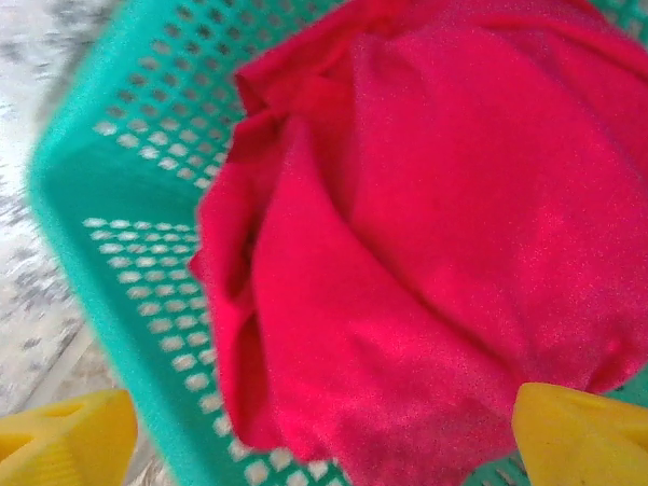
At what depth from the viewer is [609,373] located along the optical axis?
13.1 cm

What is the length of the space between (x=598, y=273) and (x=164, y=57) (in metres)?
0.215

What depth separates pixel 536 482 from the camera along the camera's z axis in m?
0.086

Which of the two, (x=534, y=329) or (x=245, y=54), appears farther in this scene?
(x=245, y=54)

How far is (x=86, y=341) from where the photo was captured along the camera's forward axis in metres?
0.330

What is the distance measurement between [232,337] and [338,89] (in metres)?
0.153

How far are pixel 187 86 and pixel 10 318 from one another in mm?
222

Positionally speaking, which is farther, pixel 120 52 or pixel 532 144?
pixel 120 52

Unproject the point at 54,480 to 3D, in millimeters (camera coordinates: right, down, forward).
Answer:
(-44, 39, 67)

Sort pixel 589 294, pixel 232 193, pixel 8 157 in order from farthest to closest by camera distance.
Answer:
pixel 8 157 → pixel 232 193 → pixel 589 294

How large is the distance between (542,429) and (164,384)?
12.7cm

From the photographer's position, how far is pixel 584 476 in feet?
0.233

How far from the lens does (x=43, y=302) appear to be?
1.036ft

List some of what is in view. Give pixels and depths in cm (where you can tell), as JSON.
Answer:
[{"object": "crumpled shirt", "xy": [438, 226], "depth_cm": 12.8}, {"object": "mesh wall", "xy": [114, 205]}]

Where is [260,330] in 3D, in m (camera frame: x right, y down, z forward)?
(-0.023, 0.032, 0.153)

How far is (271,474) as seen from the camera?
14.9 cm

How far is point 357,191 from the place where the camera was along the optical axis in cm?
14.4

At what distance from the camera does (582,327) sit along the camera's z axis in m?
0.120
